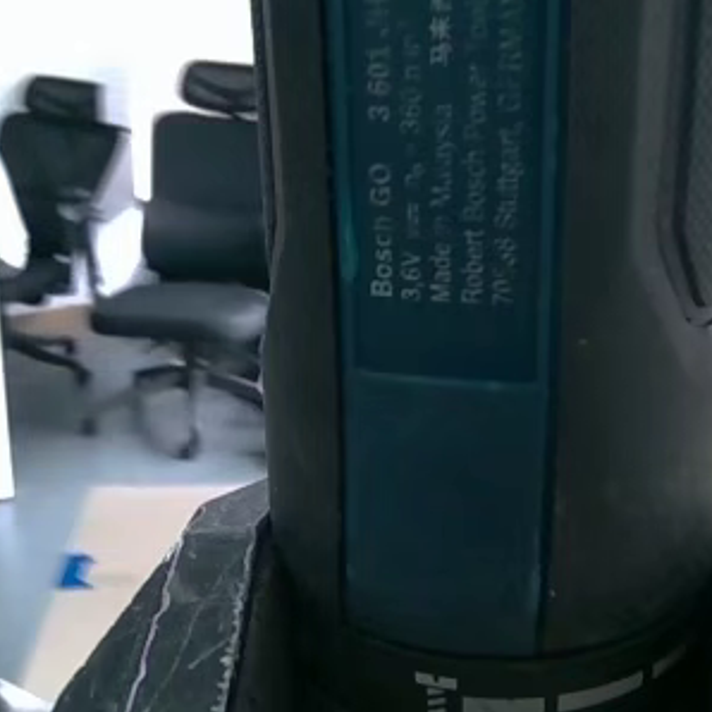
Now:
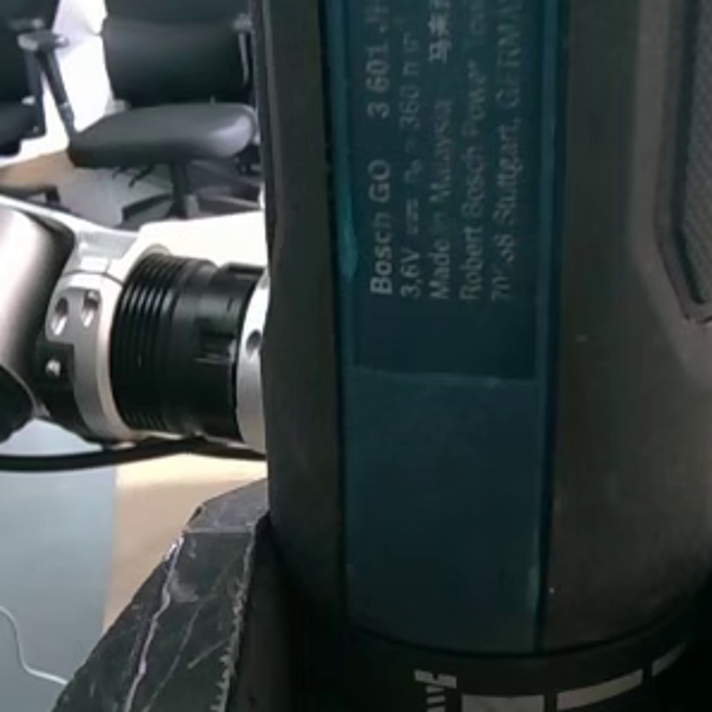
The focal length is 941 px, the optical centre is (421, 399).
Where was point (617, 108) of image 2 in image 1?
on the gripper
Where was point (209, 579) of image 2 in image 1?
on the gripper
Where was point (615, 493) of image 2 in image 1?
on the gripper
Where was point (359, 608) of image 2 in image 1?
on the gripper
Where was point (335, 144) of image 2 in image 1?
on the gripper
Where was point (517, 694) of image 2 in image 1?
on the gripper
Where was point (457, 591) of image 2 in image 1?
on the gripper
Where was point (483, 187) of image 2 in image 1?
moved
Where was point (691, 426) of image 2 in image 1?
on the gripper
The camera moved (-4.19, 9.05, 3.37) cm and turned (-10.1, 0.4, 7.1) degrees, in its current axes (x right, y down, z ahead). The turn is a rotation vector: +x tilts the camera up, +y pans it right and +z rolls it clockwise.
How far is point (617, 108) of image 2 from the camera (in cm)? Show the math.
Match in image 1: it moves with the camera, so can't triangulate
Estimated depth ≈ 5.8 cm
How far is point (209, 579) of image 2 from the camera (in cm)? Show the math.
Match in image 1: it moves with the camera, so can't triangulate
Estimated depth ≈ 7.2 cm
